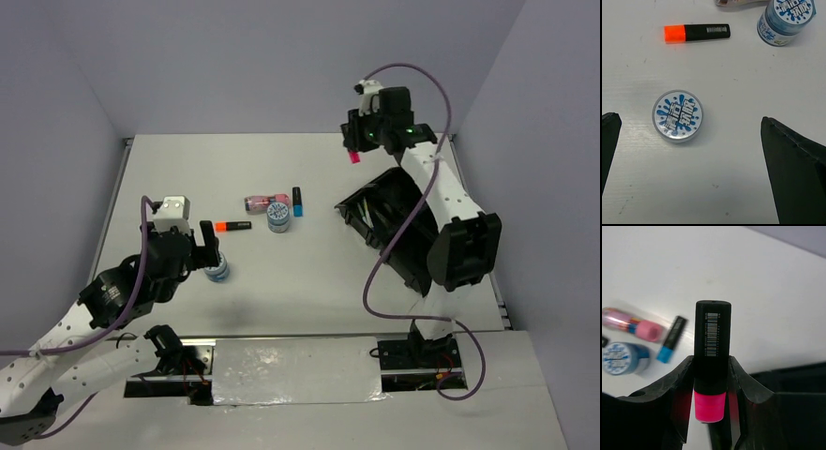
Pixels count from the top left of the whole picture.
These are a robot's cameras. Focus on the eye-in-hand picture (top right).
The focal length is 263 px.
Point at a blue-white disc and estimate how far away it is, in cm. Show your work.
Location: (677, 115)
Endpoints: (673, 140), (681, 90)
Span in pixels = √((681 − 673)² + (140 − 90)²) = 51 px
Real span ≈ 6.2 cm
Depth = focal length × real span ÷ span in pixels = 263 × 6.2 ÷ 51 = 32.0 cm
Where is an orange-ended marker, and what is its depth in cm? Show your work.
Location: (697, 32)
Endpoints: (663, 35), (729, 31)
Span in pixels = √((729 − 663)² + (35 − 31)²) = 66 px
Real span ≈ 10.4 cm
Depth = focal length × real span ÷ span in pixels = 263 × 10.4 ÷ 66 = 41.4 cm
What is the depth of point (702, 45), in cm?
41.8
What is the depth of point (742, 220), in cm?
36.1
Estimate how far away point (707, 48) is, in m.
0.418
